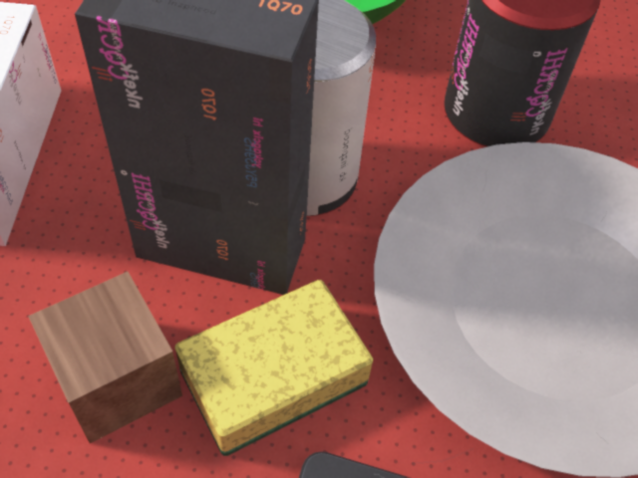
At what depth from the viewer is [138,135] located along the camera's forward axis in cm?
38.3

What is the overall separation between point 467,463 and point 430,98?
260mm

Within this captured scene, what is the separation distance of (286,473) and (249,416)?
4.0 centimetres

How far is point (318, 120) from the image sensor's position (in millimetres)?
426

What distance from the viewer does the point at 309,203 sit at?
0.485 meters

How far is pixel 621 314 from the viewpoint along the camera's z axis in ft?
1.528

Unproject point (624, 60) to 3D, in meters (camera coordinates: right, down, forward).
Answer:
(0.225, -0.132, 0.595)

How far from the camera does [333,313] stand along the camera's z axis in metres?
0.427

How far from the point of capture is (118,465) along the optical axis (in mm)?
406

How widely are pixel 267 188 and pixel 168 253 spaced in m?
0.101

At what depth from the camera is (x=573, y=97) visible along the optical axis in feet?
1.873

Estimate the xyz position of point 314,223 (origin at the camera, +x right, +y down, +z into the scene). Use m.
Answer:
(-0.003, -0.009, 0.498)

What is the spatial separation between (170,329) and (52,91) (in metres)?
0.193

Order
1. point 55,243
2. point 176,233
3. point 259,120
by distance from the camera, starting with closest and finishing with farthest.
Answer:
point 259,120, point 176,233, point 55,243

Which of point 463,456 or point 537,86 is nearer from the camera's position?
point 463,456

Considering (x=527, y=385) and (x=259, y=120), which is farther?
(x=527, y=385)

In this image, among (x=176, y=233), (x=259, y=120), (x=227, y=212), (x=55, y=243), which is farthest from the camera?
(x=55, y=243)

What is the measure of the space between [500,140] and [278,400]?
0.238 m

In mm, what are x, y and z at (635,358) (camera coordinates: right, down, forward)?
(176, 66, 450)

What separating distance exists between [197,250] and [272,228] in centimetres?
5.8

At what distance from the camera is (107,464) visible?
40.6 centimetres

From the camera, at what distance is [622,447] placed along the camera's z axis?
1.339ft
